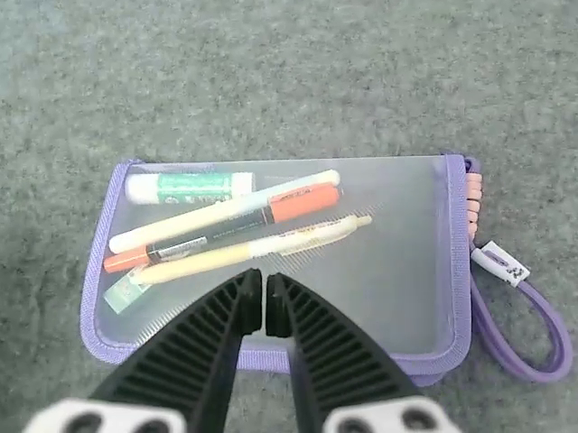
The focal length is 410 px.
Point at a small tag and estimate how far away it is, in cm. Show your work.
Pixel: (501, 262)
Endpoints: (492, 273), (508, 253)
Apparent size = sqrt((508 - 492)**2 + (273 - 253)**2) = 26 px
True size ~ 1.6 cm
Distance from the camera = focal length * true size / apparent size = 410 * 1.6 / 26 = 25.2 cm
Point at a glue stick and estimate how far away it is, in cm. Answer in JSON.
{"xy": [190, 188], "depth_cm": 25.3}
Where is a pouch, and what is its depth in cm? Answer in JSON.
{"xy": [396, 271], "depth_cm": 24.5}
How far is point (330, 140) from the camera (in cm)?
28.2
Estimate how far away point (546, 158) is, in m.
0.267
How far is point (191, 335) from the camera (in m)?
0.101
